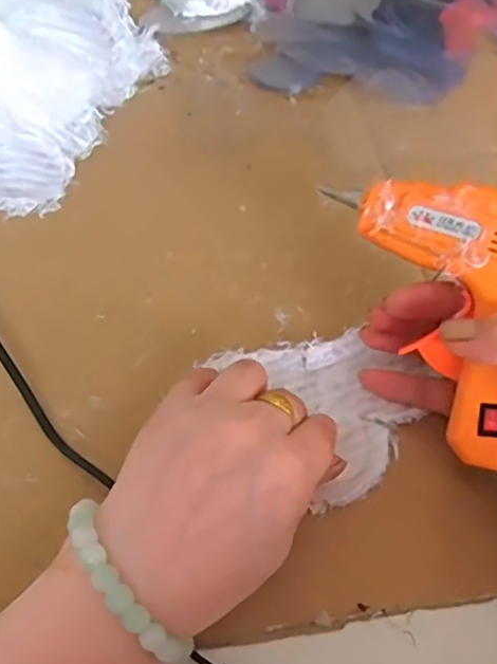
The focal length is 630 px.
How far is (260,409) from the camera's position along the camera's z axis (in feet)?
0.83

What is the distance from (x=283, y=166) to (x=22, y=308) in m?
0.20

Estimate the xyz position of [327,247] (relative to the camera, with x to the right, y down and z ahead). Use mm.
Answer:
(46, -48, 393)

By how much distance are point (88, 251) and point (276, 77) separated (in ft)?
0.69

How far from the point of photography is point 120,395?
322 mm

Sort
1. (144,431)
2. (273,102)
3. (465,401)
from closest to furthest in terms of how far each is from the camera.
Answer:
(144,431) → (465,401) → (273,102)

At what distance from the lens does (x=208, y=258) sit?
0.39 metres

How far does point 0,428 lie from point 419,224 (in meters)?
0.22

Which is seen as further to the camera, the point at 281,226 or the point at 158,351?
the point at 281,226

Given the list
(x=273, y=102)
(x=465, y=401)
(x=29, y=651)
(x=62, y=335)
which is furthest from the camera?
(x=273, y=102)

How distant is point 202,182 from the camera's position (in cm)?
42.2

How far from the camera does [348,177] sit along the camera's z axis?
440 millimetres

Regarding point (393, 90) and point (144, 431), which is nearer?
point (144, 431)

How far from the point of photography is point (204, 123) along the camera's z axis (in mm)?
462

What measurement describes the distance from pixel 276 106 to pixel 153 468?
0.32 meters

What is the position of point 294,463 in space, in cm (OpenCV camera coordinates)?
(1.7, 5.1, 24.0)

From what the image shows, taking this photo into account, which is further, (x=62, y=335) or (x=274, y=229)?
(x=274, y=229)

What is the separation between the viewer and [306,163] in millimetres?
443

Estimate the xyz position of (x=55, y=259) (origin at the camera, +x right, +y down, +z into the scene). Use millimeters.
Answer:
(-114, -41, 369)

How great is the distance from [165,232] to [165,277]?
35 mm

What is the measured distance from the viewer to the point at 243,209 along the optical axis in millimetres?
414

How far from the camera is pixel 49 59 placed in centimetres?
41.0

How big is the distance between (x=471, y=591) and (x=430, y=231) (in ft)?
0.55
